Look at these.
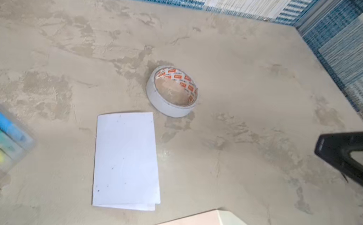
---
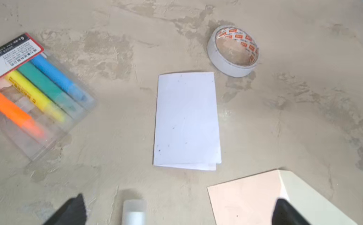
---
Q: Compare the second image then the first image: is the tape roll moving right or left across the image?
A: left
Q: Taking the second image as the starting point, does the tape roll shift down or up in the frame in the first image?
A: down
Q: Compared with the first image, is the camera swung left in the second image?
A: yes
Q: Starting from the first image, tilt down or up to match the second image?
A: down
